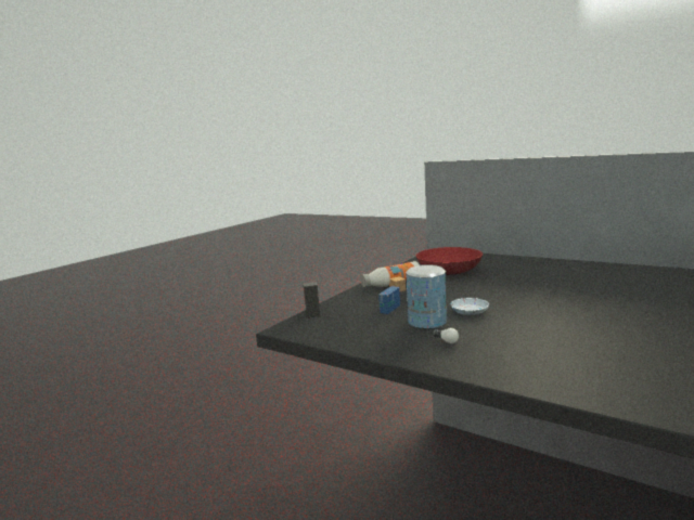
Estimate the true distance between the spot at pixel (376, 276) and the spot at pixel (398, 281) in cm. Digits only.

6

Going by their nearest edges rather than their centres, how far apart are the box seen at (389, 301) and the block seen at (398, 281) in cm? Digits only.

9

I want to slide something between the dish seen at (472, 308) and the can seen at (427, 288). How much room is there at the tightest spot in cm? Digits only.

3

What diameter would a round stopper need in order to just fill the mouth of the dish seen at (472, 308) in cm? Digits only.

7

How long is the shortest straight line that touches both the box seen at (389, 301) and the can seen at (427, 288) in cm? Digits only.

6

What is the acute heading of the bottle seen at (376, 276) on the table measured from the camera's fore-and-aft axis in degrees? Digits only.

68

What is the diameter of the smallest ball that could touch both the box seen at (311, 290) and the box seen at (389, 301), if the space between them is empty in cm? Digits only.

13

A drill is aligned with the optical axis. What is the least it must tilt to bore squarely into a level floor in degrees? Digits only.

76

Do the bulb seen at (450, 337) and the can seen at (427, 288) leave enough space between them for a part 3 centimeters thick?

Yes

